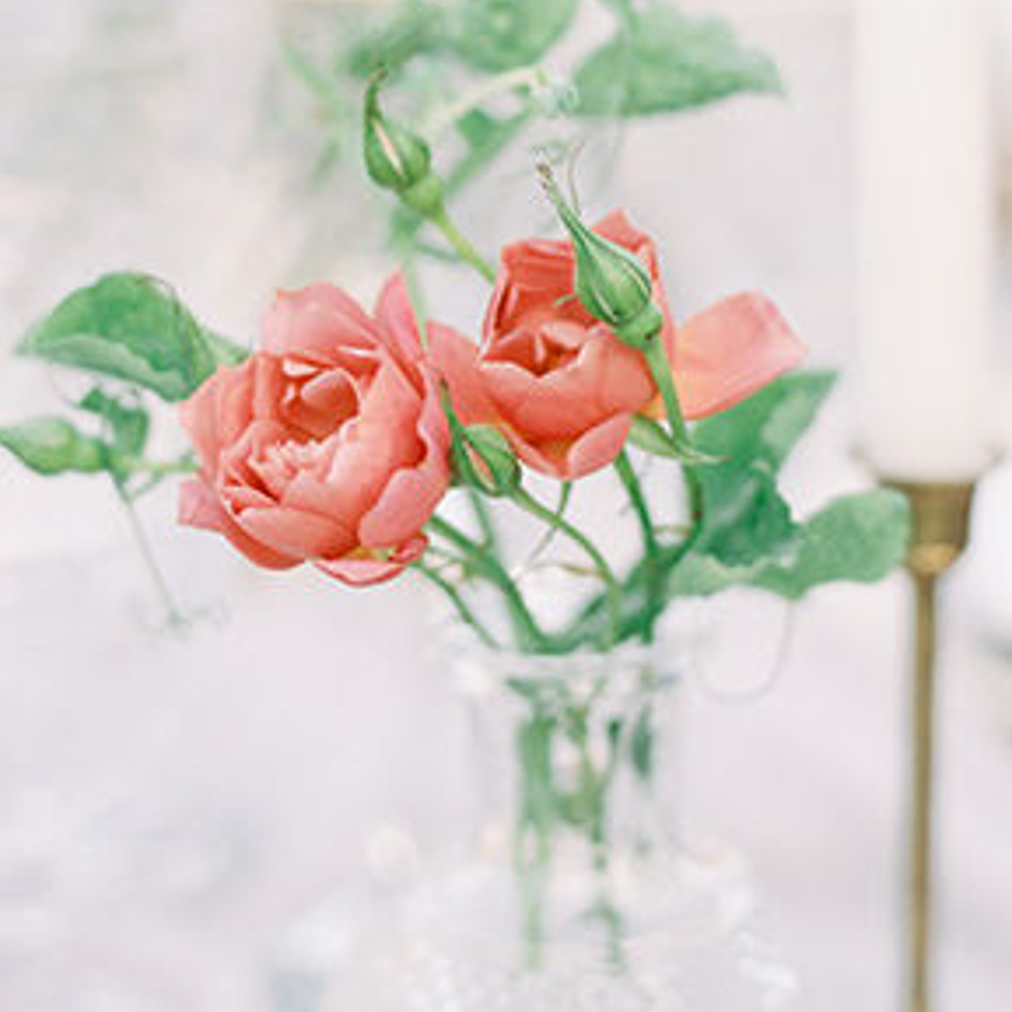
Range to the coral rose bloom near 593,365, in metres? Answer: Roughly 0.584 metres.
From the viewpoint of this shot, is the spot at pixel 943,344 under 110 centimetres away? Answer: Yes.
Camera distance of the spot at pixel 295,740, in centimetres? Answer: Roughly 87.6 centimetres.
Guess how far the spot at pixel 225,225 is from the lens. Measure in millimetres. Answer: Roughly 858 millimetres.
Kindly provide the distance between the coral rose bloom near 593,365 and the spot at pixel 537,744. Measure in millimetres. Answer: Roughly 99 millimetres.
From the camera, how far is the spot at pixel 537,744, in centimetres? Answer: Roughly 66.1 centimetres.
